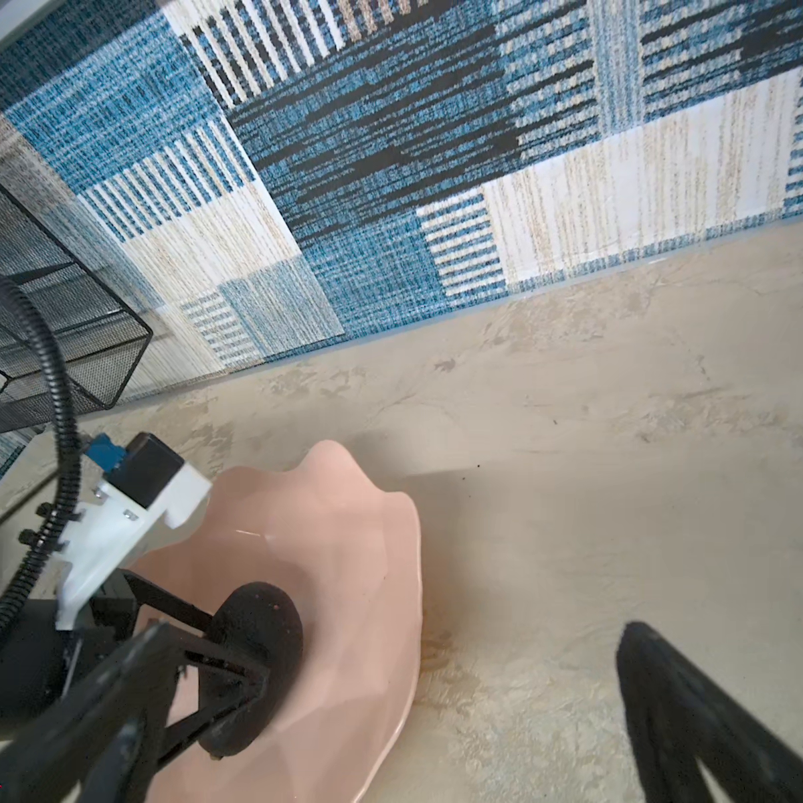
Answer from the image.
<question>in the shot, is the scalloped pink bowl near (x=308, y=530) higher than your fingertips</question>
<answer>yes</answer>
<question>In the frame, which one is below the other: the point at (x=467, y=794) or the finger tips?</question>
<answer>the point at (x=467, y=794)</answer>
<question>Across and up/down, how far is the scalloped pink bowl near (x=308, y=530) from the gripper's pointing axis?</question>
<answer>7.7 cm to the left, 17.3 cm down</answer>
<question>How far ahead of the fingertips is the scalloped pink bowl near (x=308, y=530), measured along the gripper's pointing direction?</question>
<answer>22.7 cm</answer>
